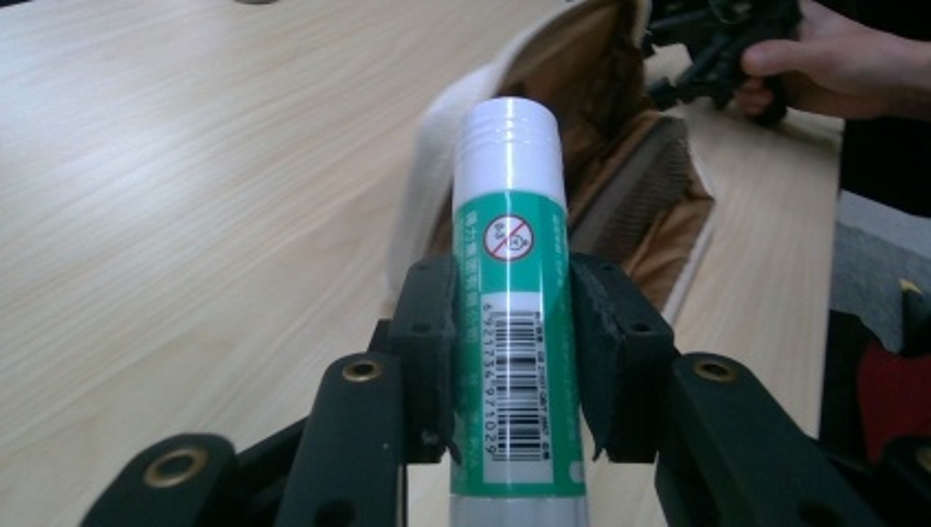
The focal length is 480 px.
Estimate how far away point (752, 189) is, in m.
0.343
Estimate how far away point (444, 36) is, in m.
0.440
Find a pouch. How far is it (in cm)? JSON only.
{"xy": [637, 240], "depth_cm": 27.0}
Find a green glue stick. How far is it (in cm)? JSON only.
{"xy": [519, 473], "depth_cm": 7.9}
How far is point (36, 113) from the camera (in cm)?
28.9
